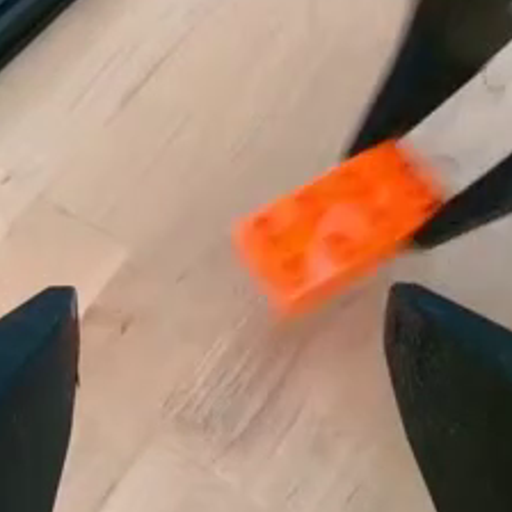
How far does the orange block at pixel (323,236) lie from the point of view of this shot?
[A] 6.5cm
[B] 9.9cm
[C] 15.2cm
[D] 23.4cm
[D] 23.4cm
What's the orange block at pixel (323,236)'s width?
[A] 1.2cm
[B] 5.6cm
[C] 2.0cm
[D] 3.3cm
[D] 3.3cm
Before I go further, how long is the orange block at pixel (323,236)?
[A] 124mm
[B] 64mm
[B] 64mm
